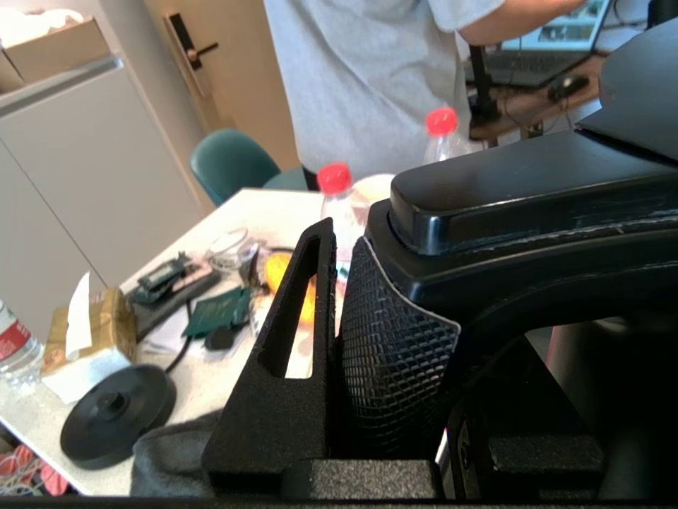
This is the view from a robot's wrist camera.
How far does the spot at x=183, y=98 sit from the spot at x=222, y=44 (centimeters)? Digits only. 34.4
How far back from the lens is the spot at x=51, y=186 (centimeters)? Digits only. 166.7
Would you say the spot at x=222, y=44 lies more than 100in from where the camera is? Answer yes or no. no
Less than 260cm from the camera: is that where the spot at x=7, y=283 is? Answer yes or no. yes
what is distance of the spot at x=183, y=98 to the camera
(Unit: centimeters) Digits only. 228.6
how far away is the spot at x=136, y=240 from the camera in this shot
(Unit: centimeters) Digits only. 195.6
